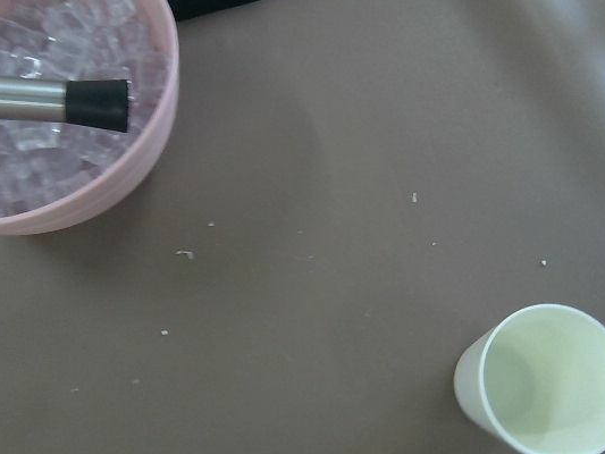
Q: how far the spot at pixel (476,185) from the spot at pixel (527,274)
A: 4.9 centimeters
B: 3.3 centimeters
C: 10.8 centimeters
D: 7.3 centimeters
A: D
Q: Determine whether the spot at pixel (354,225) is positioned at a distance of less than 90 centimeters from the camera.
A: Yes
B: No
A: A
Q: what is distance of the spot at pixel (476,185) to the camera
A: 65.3 centimeters
B: 187.7 centimeters
C: 38.5 centimeters
D: 110.7 centimeters
A: C
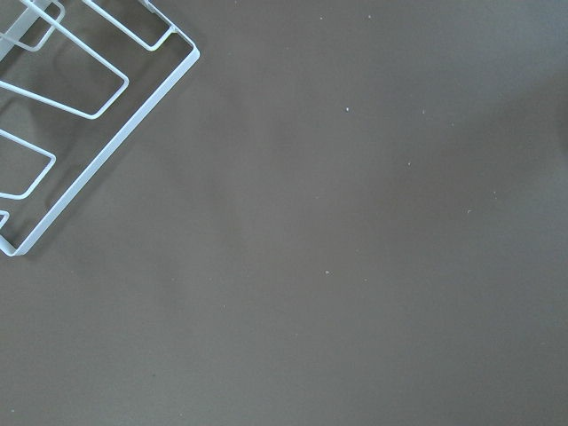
Q: how far the spot at pixel (145,25) from the spot at pixel (500,180)
A: 20.2 centimeters
B: 31.5 centimeters
A: B
Q: Determine whether the spot at pixel (375,44) is positioned at a distance of less than 50 centimeters from the camera.
A: Yes
B: No
A: A
Q: what is distance of the spot at pixel (500,180) to the camera
A: 55.9 centimeters
B: 95.3 centimeters
C: 162.4 centimeters
D: 32.8 centimeters
A: D
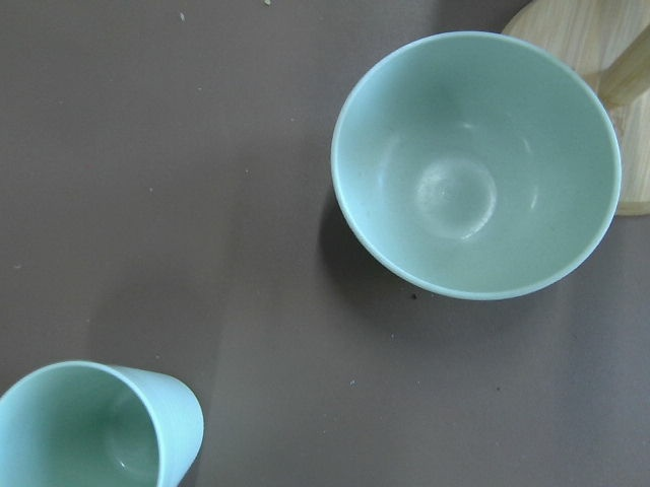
Q: how far the spot at pixel (355,458) from the spot at pixel (499,417)
A: 15.4 centimeters
B: 8.0 centimeters
A: B
Q: Determine whether the spot at pixel (289,16) is positioned at a distance of less than 54 centimeters from the camera.
A: Yes
B: No
A: A
Q: what is distance of the spot at pixel (230,360) to the camera
A: 18.0 centimeters
B: 8.3 centimeters
C: 12.3 centimeters
D: 26.5 centimeters
A: D
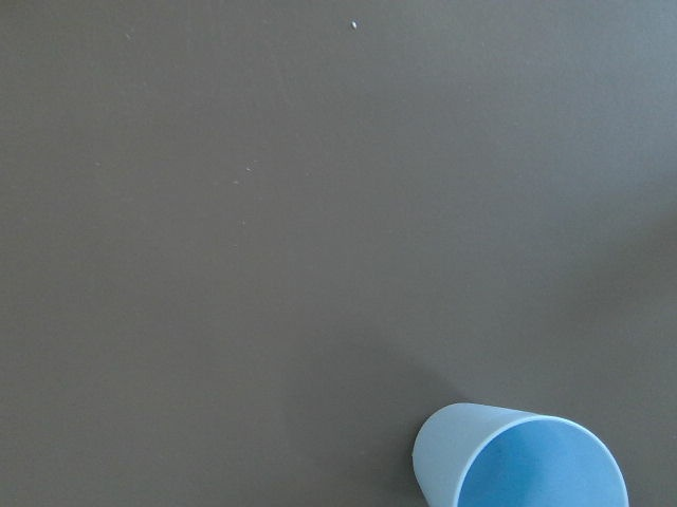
Q: how far the spot at pixel (579,428) from the spot at pixel (220,349)
A: 26.3 centimeters
B: 17.7 centimeters
A: B
Q: Determine whether the spot at pixel (422,431) is positioned at a distance of less than 40 centimeters from the camera.
A: Yes
B: No
A: A
Q: what is distance of the spot at pixel (492,368) to the camera
A: 28.5 centimeters
B: 46.1 centimeters
C: 74.6 centimeters
A: A
